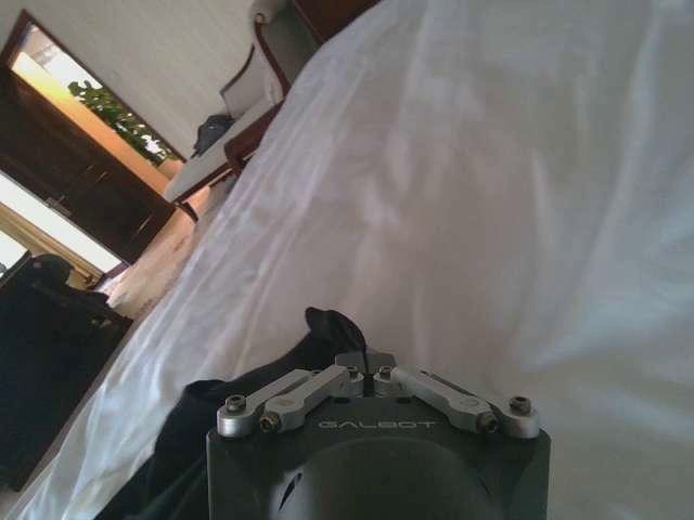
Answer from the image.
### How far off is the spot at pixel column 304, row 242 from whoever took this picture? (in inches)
18.4

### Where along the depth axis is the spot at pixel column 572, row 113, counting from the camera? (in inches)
12.5

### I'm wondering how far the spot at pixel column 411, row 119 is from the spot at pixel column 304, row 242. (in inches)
7.7

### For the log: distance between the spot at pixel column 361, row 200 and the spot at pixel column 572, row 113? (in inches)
8.2

